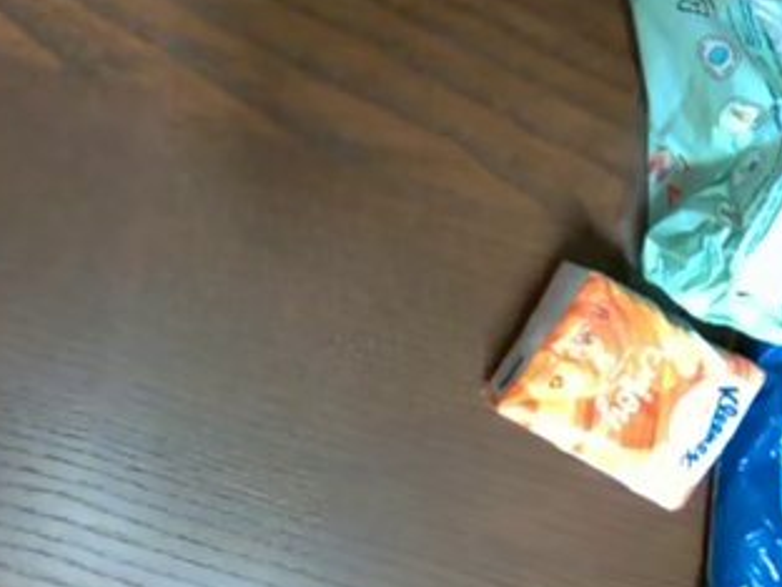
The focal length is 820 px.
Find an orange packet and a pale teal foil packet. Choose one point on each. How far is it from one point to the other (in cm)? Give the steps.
Orange packet: at (615, 382), depth ≈ 25.1 cm
Pale teal foil packet: at (743, 36), depth ≈ 22.4 cm
Difference in the image plane ≈ 9.9 cm
Depth difference = 25.1 - 22.4 = 2.7 cm
Distance = √(difference in the image plane² + depth difference²) = √(9.9² + 2.7²) = 10.3 cm
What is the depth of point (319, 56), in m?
0.26
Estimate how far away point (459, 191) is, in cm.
26.6
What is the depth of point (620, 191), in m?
0.27
